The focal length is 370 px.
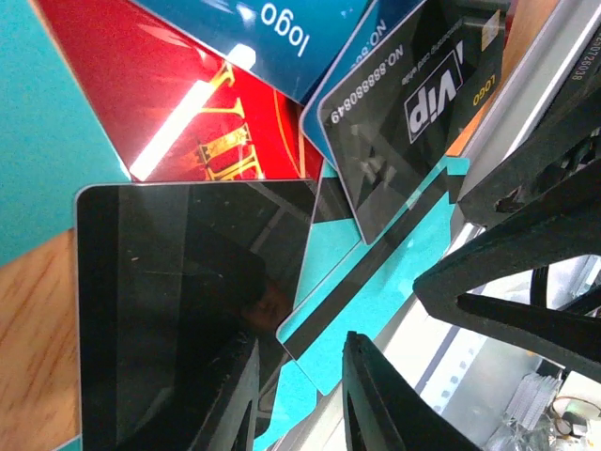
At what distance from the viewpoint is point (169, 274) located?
7.3cm

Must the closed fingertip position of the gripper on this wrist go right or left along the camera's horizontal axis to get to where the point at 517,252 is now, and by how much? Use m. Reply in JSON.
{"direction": "right", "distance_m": 0.052}

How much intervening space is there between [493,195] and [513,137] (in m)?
0.037

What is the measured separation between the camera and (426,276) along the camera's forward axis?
119 millimetres

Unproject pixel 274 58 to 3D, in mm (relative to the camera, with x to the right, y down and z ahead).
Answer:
(-4, -31, 69)

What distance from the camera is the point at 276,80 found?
0.071 meters

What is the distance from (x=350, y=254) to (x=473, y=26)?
7.7 centimetres

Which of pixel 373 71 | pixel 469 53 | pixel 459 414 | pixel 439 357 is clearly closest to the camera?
pixel 373 71

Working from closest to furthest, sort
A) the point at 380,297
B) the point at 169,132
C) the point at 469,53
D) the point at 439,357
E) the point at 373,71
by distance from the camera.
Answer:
the point at 169,132
the point at 373,71
the point at 469,53
the point at 380,297
the point at 439,357

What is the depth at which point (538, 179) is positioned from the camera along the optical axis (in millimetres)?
183

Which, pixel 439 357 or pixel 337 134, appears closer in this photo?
pixel 337 134

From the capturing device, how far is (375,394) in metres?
0.064

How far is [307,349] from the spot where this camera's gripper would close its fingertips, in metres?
0.023

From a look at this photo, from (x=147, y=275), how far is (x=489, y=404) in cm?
43.8

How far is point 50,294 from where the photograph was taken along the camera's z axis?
0.060m

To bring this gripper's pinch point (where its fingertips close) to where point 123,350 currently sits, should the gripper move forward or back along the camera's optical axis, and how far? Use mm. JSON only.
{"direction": "back", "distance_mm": 22}

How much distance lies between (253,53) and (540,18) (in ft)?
0.450

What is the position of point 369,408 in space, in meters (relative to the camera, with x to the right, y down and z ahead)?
(0.013, 0.034, 0.066)

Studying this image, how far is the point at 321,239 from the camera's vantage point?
10.1 centimetres

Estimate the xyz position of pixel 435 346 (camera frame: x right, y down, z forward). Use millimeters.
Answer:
(74, 66, 196)

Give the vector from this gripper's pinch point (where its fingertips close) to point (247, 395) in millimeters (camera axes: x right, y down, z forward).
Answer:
(-13, 8, -7)

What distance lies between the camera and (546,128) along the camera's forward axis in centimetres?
13.1

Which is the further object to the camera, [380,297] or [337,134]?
[380,297]

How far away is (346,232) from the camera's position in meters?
0.108

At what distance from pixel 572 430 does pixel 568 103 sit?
0.533 m

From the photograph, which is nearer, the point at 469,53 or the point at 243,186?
the point at 243,186

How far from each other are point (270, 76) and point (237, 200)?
2.6 cm
